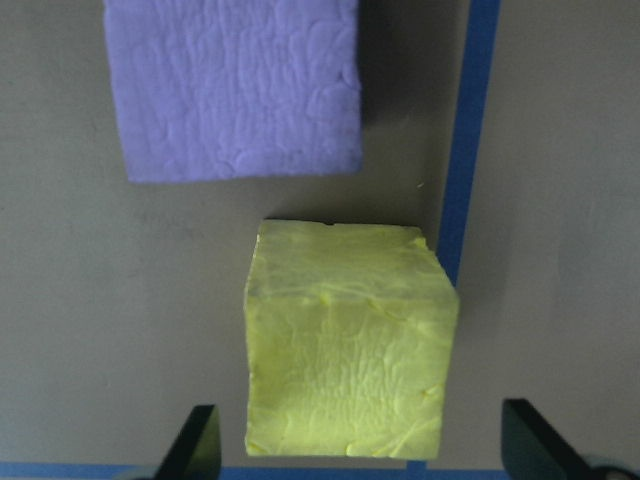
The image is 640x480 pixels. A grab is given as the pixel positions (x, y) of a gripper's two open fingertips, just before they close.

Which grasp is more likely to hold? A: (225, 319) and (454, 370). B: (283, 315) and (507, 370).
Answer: A

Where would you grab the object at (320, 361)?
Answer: [[224, 325], [458, 330]]

